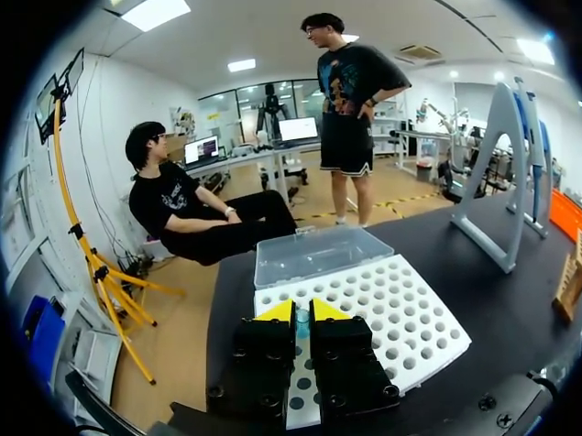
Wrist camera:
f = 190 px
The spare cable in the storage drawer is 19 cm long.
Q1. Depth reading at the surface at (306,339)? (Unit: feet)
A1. 0.3

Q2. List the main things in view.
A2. Gripper, white rack with holes, clear lid, dark table, two people, yellow tripod, pipette stand, computer screens, desks, ceiling lights

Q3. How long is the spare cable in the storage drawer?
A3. 19 cm

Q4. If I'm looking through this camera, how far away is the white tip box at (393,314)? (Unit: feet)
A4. 0.3

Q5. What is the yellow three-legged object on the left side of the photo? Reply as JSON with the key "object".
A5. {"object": "tripod stand"}

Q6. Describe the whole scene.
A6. A black gripper is at a dark table in a bright lab or workshop, in front of a white rack full of round holes with a clear lid. Behind the table, one person in black sits while another stands with hands on hips. Desks with computer screens, stands and other equipment fill the room.

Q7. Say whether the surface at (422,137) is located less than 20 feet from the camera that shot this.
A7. yes

